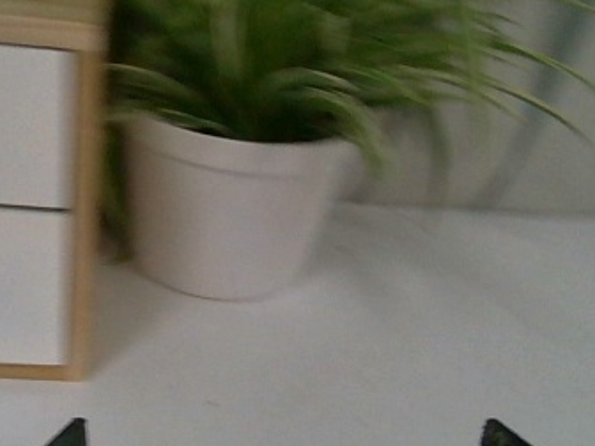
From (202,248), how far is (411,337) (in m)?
0.167

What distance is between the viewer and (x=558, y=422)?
1.527ft

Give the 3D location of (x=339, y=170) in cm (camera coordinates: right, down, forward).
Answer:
(2.7, -3.5, 48.7)

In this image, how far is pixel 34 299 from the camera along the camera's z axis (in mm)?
367

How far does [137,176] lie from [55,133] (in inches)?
6.49

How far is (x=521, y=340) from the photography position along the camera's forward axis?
546 mm

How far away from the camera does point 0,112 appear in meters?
0.313

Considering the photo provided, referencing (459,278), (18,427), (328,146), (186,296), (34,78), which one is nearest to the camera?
(34,78)

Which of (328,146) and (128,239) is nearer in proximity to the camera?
(328,146)

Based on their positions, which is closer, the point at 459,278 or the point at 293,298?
the point at 293,298

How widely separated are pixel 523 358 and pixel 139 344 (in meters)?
0.277

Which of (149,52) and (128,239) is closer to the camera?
(149,52)

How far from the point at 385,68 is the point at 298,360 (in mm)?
205

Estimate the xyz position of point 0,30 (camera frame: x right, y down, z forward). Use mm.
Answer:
(-128, -84, 299)

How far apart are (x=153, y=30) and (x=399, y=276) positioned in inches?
11.18

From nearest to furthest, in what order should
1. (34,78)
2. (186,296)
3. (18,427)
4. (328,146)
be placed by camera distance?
1. (34,78)
2. (18,427)
3. (328,146)
4. (186,296)

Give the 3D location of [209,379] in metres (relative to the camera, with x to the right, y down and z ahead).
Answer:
(-0.056, 0.100, 0.442)

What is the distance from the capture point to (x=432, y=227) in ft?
2.297

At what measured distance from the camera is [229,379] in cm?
44.5

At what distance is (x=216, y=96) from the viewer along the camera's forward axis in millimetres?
475

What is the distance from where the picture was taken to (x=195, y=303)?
518 mm

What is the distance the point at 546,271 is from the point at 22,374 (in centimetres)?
46.4

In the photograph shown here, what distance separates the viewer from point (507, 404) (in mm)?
473
